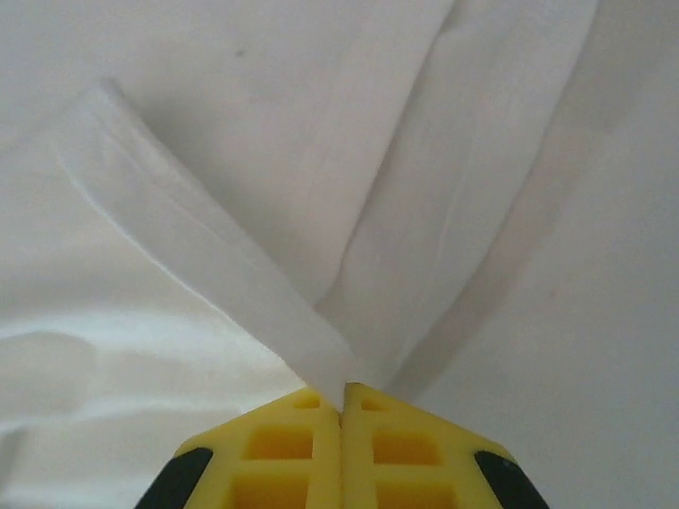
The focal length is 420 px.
How far are point (x=305, y=334) and point (x=659, y=138) from each other (mm)? -> Just about 107mm.
At what distance from the camera does point (x=275, y=167) appear (mm)? -> About 128mm from the camera.
How far back from the lens is point (x=397, y=186) (mm)? -> Close to 123mm.
How far is point (x=592, y=295) from where the picture was taken (mm)? -> I'd say 116mm.
Depth to point (x=273, y=135), please. Answer in mm. -> Roughly 128mm from the viewpoint.
How far away from the viewer does point (x=305, y=334) sit (mm)? -> 115mm or so.
